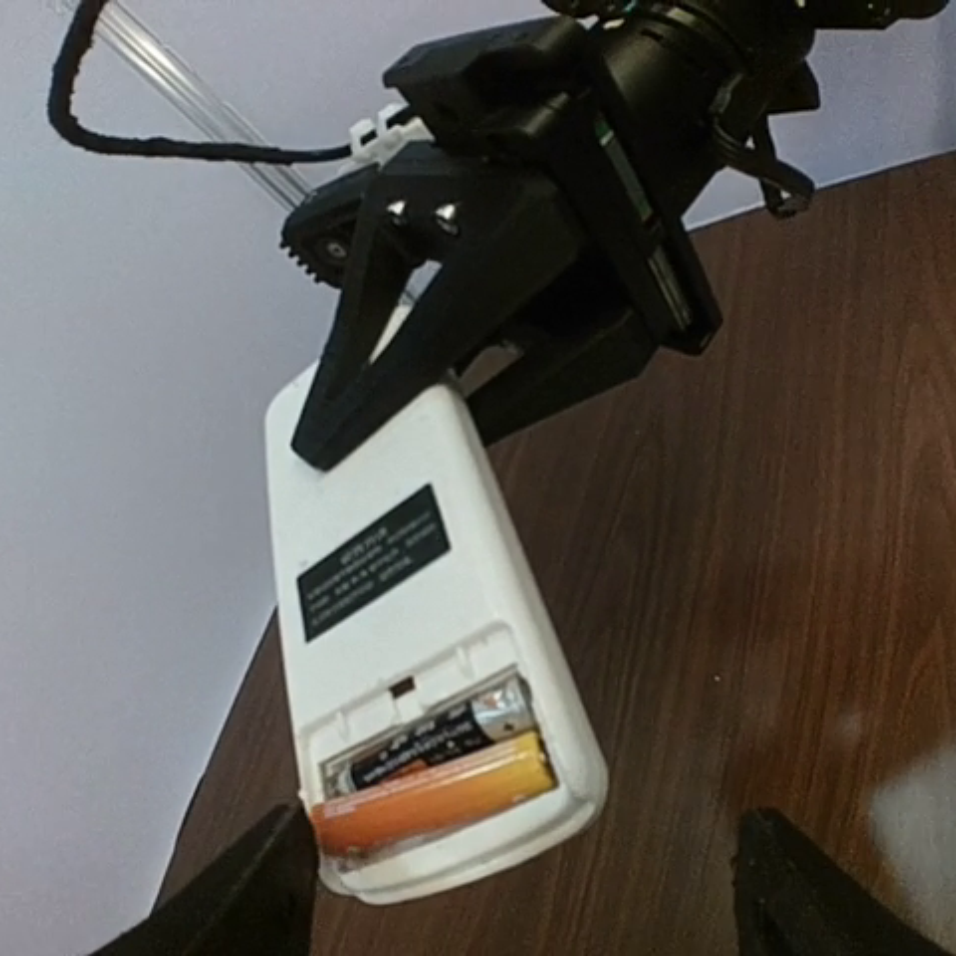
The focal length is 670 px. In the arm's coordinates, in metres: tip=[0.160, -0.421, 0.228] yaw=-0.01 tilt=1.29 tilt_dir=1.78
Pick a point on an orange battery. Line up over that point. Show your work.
Orange battery: at (480, 785)
Where the gripper would land: (523, 845)
Offset right in the image ≈ -0.001 m
Offset up in the image ≈ 0.008 m
Image right, in the arm's axes = (cos(yaw), sin(yaw)) = (cos(-0.01), sin(-0.01)) = (1.000, -0.010)
Image up, in the arm's axes = (-sin(yaw), cos(yaw)) = (0.010, 1.000)
Move = offset right × image right + offset up × image up = -0.001 × (1.000, -0.010) + 0.008 × (0.010, 1.000) = (-0.001, 0.008) m
New position = tip + move = (0.160, -0.421) + (-0.001, 0.008) = (0.159, -0.413) m
Length of the move = √((-0.001)² + 0.008²) = 0.008 m
Lined up before moving (within 0.02 m)? 0.008 < 0.02, so yes
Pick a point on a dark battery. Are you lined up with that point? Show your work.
Dark battery: at (492, 716)
Where the gripper would land: (523, 845)
Offset right in the image ≈ 0.002 m
Offset up in the image ≈ 0.019 m
Image right, in the arm's axes = (cos(yaw), sin(yaw)) = (cos(-0.01), sin(-0.01)) = (1.000, -0.010)
Image up, in the arm's axes = (-sin(yaw), cos(yaw)) = (0.010, 1.000)
Move = offset right × image right + offset up × image up = 0.002 × (1.000, -0.010) + 0.019 × (0.010, 1.000) = (0.002, 0.019) m
New position = tip + move = (0.160, -0.421) + (0.002, 0.019) = (0.162, -0.402) m
Length of the move = √(0.002² + 0.019²) = 0.019 m
Lined up (within 0.02 m)? 0.019 < 0.02, so yes
